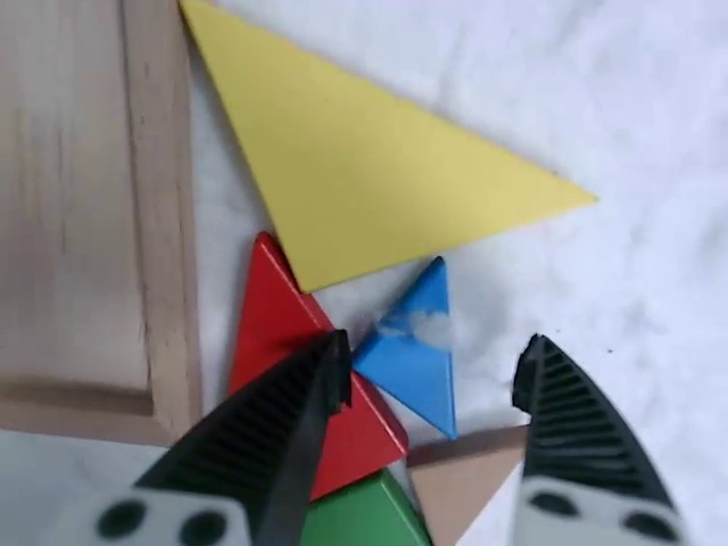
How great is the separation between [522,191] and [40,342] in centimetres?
12.8

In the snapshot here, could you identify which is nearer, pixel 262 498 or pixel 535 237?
pixel 262 498

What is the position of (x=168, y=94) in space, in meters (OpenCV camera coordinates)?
(-0.044, -0.038, 0.110)

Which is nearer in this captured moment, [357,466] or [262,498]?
[262,498]

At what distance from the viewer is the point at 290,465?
92 mm

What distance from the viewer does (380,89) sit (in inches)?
4.19

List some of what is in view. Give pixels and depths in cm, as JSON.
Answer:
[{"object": "small light blue triangle", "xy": [420, 347], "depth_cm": 12.4}, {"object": "yellow triangle", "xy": [364, 171], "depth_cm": 11.1}, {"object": "red triangle", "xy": [273, 314], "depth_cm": 12.4}]

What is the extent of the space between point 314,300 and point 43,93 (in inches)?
3.06

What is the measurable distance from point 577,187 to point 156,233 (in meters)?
0.095

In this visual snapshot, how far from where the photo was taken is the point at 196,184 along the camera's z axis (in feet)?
0.403

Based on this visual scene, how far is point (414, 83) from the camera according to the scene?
0.114 meters

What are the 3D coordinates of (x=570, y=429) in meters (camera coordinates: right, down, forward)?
(0.035, 0.028, 0.092)

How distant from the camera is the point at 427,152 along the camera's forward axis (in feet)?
0.361

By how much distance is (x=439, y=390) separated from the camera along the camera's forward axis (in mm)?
128

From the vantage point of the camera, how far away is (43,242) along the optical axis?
12.8 centimetres

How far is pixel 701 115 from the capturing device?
0.114 meters

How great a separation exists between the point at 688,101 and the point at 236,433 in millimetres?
117

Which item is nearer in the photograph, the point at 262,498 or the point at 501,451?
the point at 262,498
